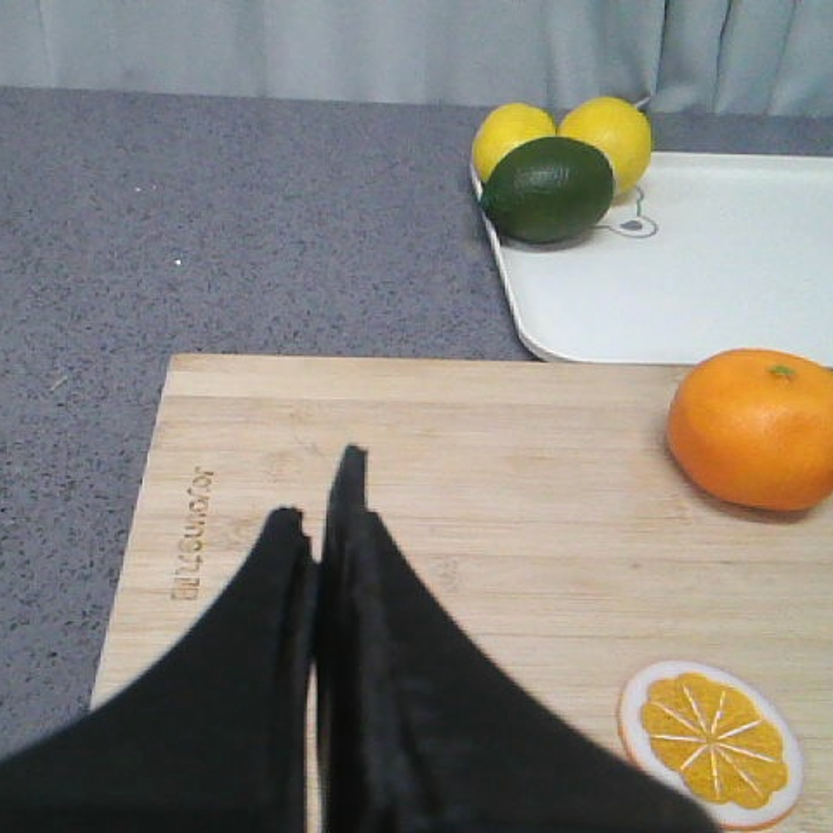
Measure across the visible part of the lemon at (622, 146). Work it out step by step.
Physical size ≈ 6.3 cm
Edges: (582, 104), (645, 169)
Size in the image = √((645 − 582)² + (169 − 104)²) = 91 px
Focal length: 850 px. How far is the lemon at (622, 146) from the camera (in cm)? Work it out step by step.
Distance from the camera = focal length × physical size ÷ size in the image = 850 × 6.3 ÷ 91 = 58.8 cm
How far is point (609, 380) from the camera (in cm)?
43.6
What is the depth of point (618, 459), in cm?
39.3
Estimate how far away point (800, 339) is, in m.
0.493
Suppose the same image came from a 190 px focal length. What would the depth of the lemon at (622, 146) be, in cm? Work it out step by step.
Distance from the camera = focal length × physical size ÷ size in the image = 190 × 6.3 ÷ 91 = 13.2 cm
